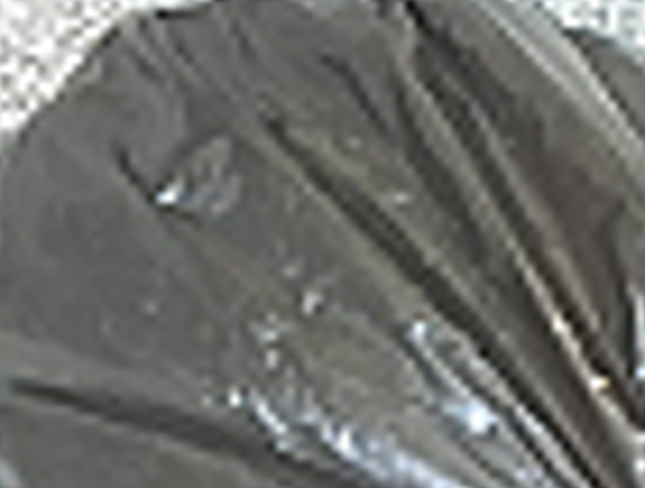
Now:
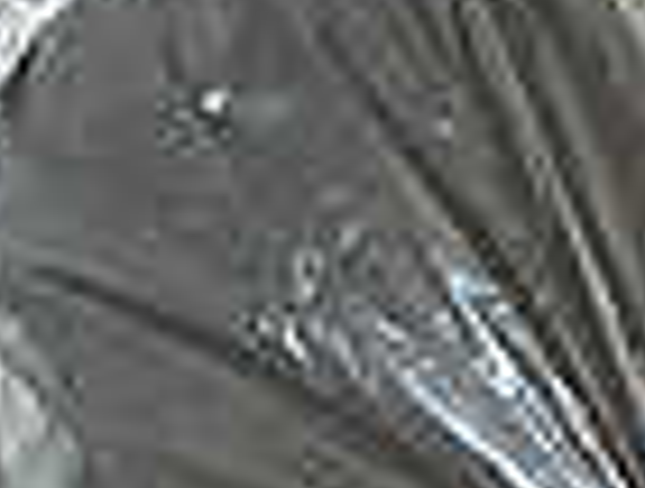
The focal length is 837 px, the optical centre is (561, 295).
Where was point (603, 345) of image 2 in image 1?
moved
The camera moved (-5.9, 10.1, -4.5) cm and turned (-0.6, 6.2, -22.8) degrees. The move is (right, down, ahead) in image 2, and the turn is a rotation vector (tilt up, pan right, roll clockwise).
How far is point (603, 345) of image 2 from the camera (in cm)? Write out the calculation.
In image 1: it moved, so can't triangulate
Estimated depth: about 12.8 cm
